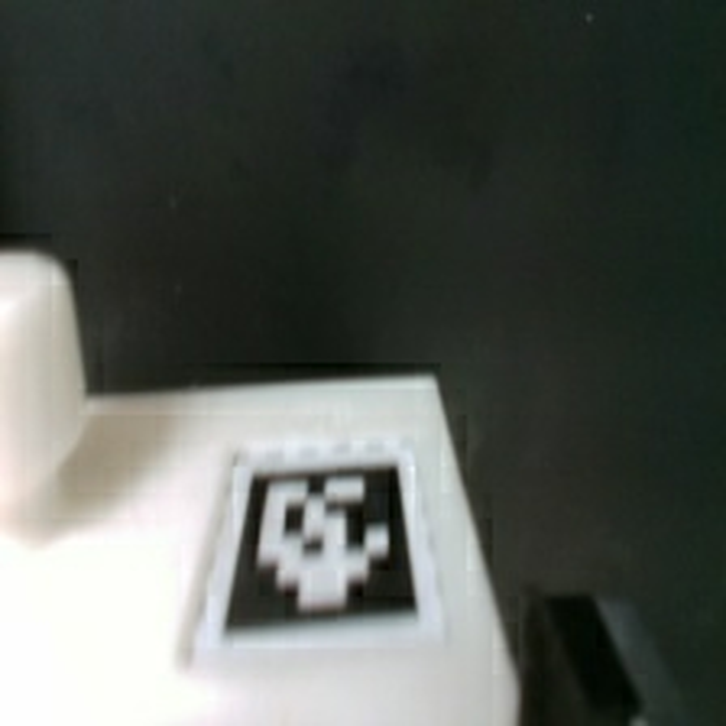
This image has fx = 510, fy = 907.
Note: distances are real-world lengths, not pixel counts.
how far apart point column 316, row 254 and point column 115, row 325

5.2 centimetres.

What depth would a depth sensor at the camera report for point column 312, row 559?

6.3 centimetres.

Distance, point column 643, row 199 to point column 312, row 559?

10.9 centimetres.

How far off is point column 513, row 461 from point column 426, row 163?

5.5 centimetres.

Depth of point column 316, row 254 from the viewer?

13.0 centimetres.

